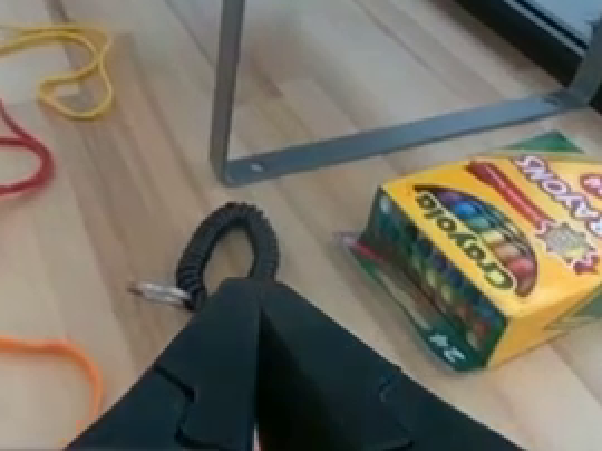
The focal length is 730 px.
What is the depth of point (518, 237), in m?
0.26
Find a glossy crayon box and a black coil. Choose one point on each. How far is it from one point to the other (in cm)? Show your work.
Glossy crayon box: at (509, 244), depth ≈ 25.8 cm
Black coil: at (241, 219), depth ≈ 28.9 cm
Gap across the image ≈ 9.4 cm
Depth gap = 28.9 - 25.8 = 3.1 cm
Distance = √(gap across the image² + depth gap²) = √(9.4² + 3.1²) = 9.9 cm
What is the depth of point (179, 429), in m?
0.06
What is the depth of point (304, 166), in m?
0.33
